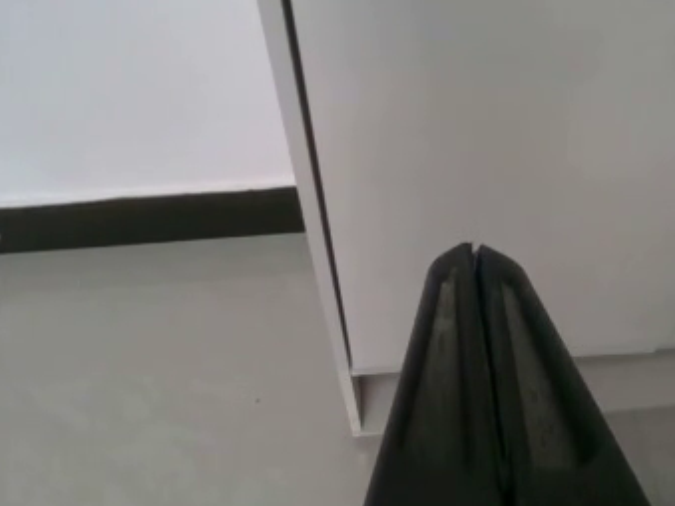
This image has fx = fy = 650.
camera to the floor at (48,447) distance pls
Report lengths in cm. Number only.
65.7

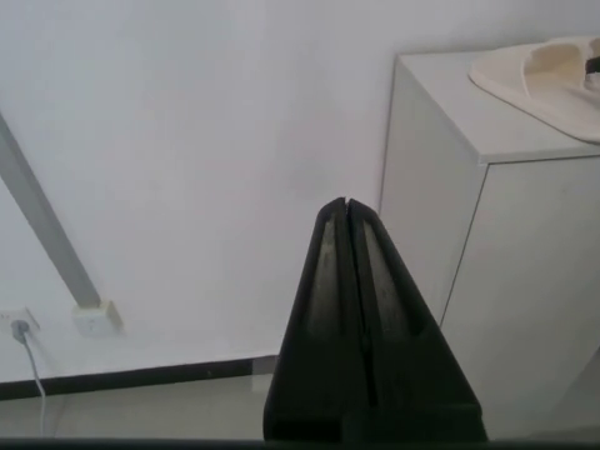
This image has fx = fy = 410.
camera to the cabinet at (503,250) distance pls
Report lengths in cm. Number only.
44.3

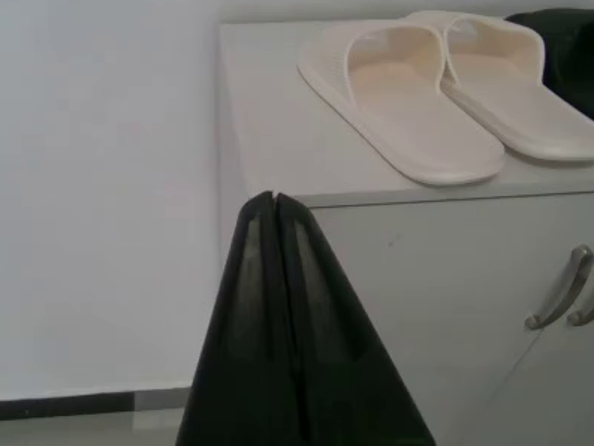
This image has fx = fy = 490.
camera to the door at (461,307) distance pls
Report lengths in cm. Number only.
41.9

